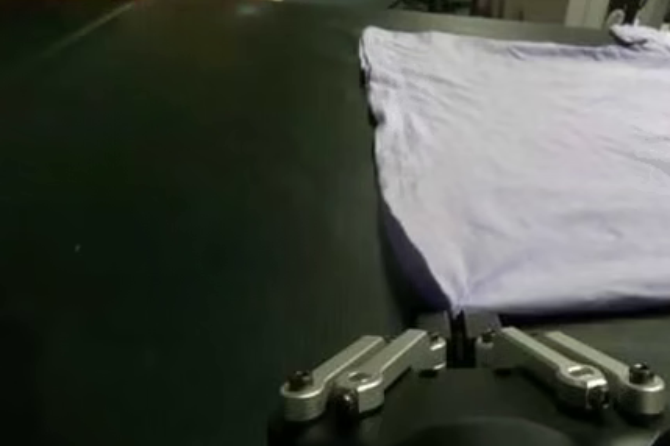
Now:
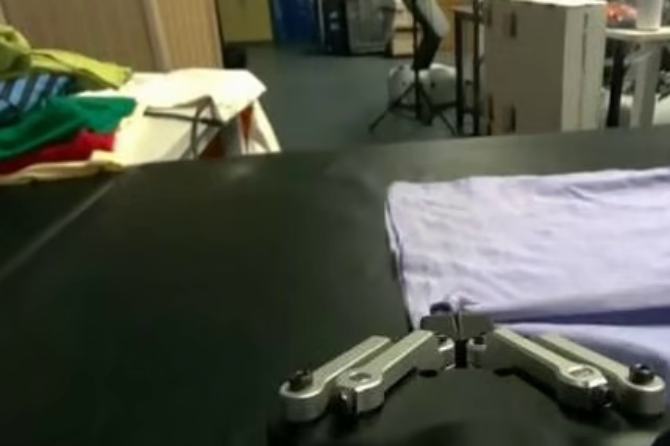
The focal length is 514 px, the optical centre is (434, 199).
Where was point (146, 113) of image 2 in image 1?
out of view
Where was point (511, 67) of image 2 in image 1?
out of view
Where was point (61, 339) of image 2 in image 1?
[98, 105]
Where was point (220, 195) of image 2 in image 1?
[229, 27]
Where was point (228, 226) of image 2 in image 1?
[234, 51]
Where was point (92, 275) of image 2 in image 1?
[119, 68]
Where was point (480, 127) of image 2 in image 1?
hidden
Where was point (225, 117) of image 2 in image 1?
out of view
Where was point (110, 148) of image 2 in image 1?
out of view
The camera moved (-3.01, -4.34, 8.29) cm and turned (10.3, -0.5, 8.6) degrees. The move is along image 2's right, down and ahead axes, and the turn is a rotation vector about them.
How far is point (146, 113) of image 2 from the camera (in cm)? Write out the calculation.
Match in image 1: out of view, so can't triangulate
Depth by eye ≈ 74.2 cm
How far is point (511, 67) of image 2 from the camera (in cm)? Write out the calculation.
Match in image 1: out of view, so can't triangulate
Depth by eye ≈ 163.0 cm
